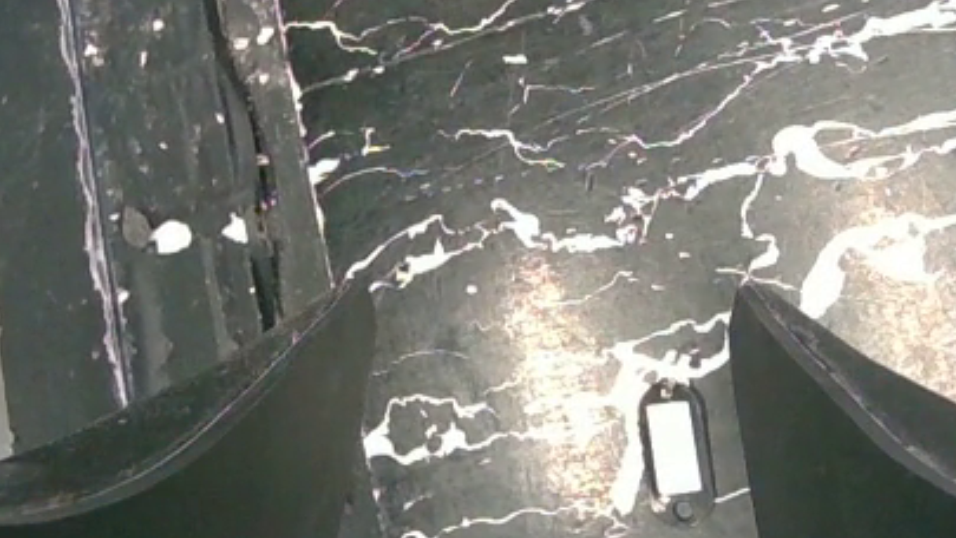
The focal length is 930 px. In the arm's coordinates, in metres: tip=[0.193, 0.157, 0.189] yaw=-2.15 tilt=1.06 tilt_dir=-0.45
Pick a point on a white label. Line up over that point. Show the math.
White label: pixel (669, 418)
Spot straight below the gripper: (666, 334)
Error right in the picture ≈ 0.001 m
Error up in the picture ≈ -0.028 m
Picture right, in the arm's axes = (cos(yaw), sin(yaw)) = (cos(-2.15), sin(-2.15)) = (-0.547, -0.837)
Picture up, in the arm's axes = (-sin(yaw), cos(yaw)) = (0.837, -0.547)
Move = error right × picture right + error up × picture up = 0.001 × (-0.547, -0.837) + (-0.028) × (0.837, -0.547) = (-0.024, 0.014) m
Goal = tip + move = (0.193, 0.157) + (-0.024, 0.014) = (0.169, 0.171) m
Distance to move = √((-0.024)² + 0.014²) = 0.028 m
Lined up to begin with (within 0.02 m)? 0.028 ≥ 0.02, so no
